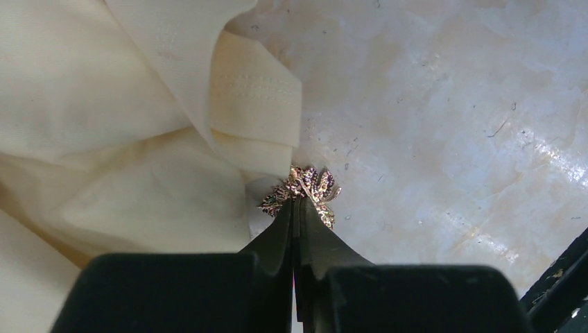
The camera depth at the brooch at [304, 187] is 6 inches.
Relative to the camera, point [350, 150] sits at a depth of 6 inches.
The brooch at [304, 187] and point [448, 17] are 4 inches apart.
The range from the camera to the cream-yellow garment at [104, 139] is 4 inches.
The image puts point [139, 223] at a depth of 5 inches.
The distance between the camera and point [448, 17] comes out to 5 inches.
Relative to the camera, point [217, 236] sits at a depth of 6 inches.
